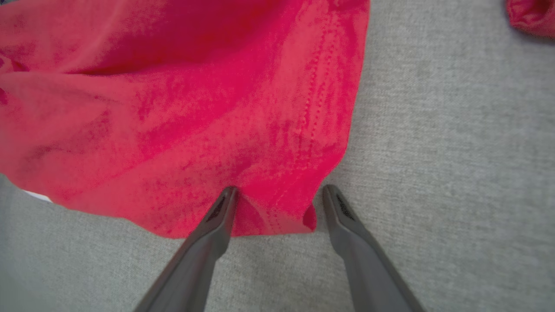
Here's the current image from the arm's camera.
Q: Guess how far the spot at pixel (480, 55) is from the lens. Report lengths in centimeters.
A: 9.5 centimeters.
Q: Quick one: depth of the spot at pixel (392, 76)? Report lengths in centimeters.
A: 10.9 centimeters.
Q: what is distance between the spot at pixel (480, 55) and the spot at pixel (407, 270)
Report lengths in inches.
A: 4.1 inches.
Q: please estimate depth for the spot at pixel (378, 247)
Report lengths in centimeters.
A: 7.3 centimeters.
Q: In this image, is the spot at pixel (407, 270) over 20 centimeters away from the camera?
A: No.
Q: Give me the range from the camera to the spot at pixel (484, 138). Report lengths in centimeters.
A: 8.5 centimeters.
